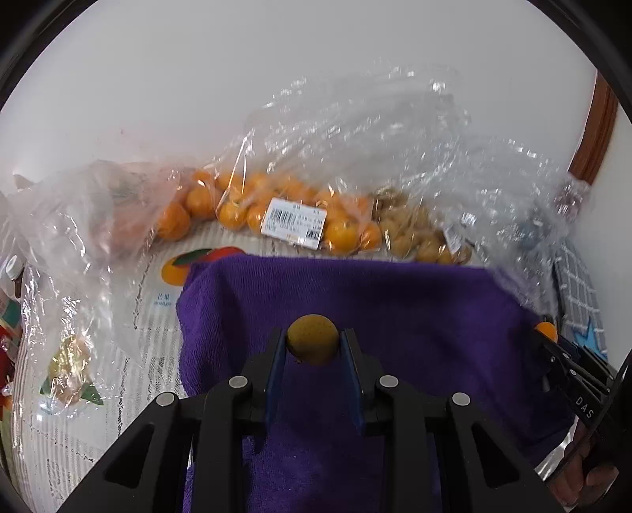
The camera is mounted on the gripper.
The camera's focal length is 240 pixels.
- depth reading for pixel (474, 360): 17.3cm
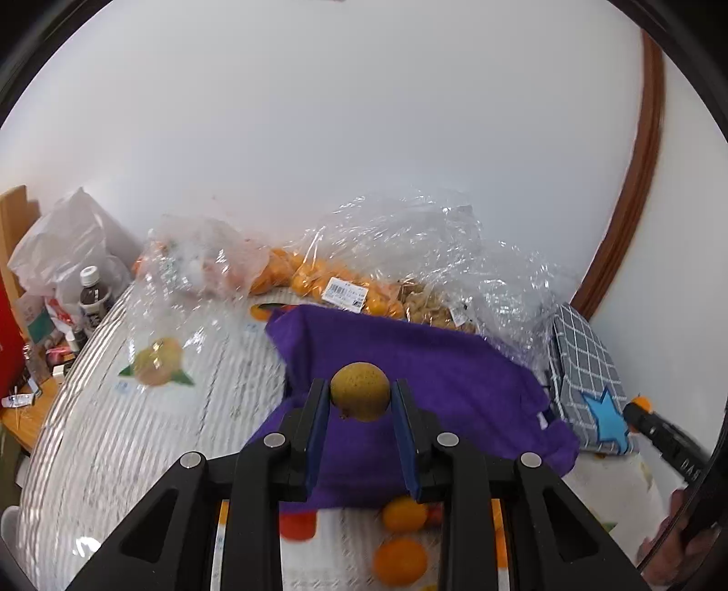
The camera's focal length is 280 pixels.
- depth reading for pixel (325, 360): 30.4cm
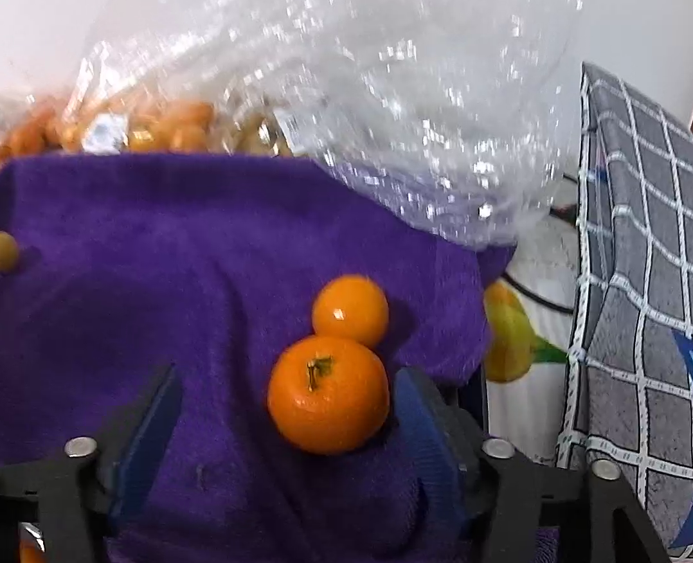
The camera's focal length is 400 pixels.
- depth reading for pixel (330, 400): 11.9cm
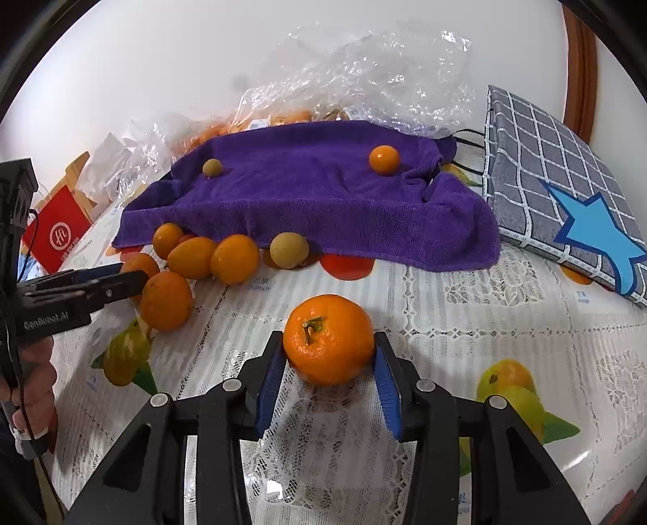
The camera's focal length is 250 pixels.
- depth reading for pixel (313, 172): 25.1cm
